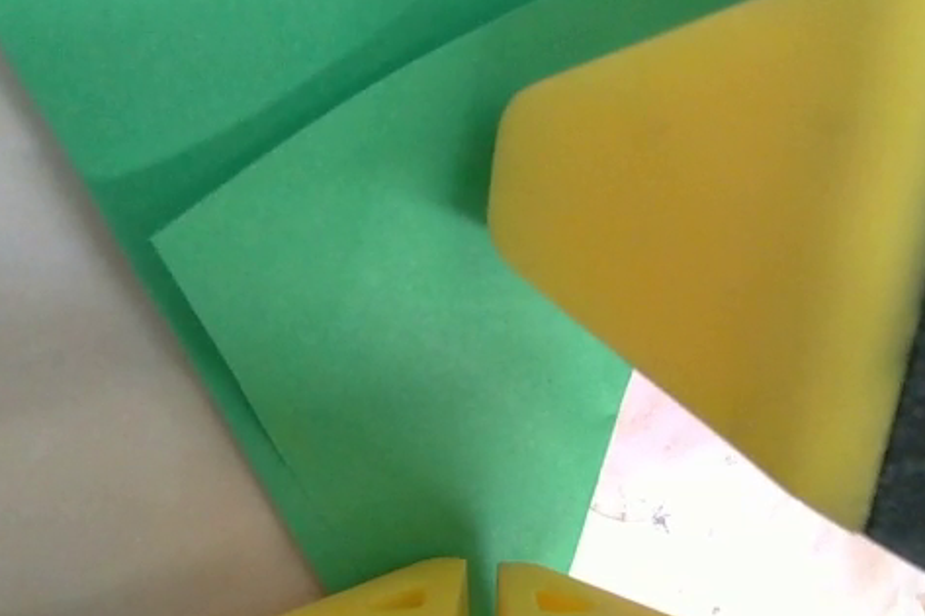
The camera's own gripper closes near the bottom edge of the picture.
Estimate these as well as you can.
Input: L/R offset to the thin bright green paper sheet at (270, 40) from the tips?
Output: Left 20 millimetres
